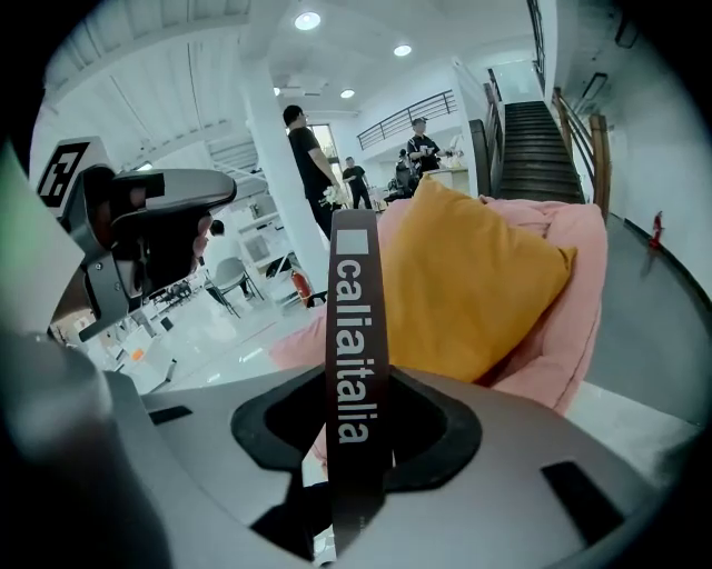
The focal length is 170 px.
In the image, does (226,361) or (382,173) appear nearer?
(226,361)

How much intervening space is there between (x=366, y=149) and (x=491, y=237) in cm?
831.6

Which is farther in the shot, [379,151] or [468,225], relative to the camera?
[379,151]

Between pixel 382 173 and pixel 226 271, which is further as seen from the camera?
pixel 382 173

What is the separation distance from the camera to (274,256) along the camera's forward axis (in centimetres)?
170.1

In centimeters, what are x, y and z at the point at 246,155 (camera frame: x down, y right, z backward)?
(-150.8, -131.9, -146.7)

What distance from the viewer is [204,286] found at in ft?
6.44

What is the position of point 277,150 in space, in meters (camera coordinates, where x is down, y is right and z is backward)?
(-1.118, -0.683, -1.115)

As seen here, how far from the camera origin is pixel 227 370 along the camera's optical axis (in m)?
1.34

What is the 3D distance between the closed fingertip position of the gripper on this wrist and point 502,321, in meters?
0.28

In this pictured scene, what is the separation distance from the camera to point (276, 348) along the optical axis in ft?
1.51

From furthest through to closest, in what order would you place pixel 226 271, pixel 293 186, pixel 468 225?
pixel 226 271 → pixel 293 186 → pixel 468 225

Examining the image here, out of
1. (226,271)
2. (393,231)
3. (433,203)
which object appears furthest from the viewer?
(226,271)

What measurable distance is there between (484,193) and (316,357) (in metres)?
2.34

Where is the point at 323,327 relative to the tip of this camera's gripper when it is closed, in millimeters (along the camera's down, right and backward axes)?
(84, -103, -399)

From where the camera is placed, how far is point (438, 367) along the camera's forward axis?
299 millimetres

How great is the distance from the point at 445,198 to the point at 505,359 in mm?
349

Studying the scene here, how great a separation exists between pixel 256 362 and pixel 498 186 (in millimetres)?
3722

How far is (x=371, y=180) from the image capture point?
6.70 m

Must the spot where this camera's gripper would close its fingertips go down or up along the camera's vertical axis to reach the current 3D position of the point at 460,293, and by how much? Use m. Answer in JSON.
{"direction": "up", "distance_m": 0.034}

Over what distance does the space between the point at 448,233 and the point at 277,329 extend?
1.79 metres

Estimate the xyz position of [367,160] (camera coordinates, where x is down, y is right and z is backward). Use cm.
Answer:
(-545.5, 39.2, -649.1)

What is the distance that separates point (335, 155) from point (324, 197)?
6433 mm

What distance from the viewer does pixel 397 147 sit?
5.35 metres

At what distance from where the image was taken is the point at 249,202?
1350mm

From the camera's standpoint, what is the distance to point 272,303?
212.0 cm

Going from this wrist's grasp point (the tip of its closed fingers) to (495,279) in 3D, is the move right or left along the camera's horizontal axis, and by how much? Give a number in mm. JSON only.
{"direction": "right", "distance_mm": 238}
